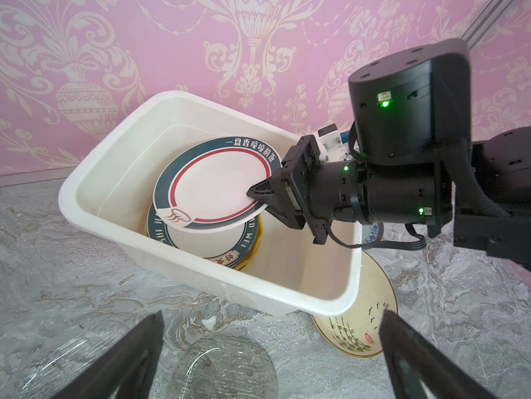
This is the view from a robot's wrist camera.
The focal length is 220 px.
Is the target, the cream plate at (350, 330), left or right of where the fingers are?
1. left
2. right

2.

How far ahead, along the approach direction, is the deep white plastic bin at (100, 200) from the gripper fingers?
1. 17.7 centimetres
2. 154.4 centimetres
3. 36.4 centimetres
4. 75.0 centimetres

1.

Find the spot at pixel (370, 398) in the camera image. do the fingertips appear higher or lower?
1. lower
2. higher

2.

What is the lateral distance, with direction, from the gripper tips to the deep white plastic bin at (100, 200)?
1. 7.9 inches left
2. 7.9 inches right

1.

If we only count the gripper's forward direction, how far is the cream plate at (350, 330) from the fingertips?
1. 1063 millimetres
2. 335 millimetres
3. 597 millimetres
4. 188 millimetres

4.

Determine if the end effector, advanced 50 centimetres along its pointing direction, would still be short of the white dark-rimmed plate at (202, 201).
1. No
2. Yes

1.

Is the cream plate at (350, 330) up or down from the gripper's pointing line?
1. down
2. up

1.

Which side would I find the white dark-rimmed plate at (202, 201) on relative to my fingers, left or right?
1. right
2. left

2.

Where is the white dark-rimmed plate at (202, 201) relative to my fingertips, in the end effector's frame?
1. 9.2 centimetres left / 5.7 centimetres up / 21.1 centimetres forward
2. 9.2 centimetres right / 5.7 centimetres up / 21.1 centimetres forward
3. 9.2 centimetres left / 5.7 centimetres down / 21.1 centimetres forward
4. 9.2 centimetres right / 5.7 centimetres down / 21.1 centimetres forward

3.

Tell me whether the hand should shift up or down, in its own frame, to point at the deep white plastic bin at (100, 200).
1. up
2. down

2.

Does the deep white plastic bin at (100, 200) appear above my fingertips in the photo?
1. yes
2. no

1.

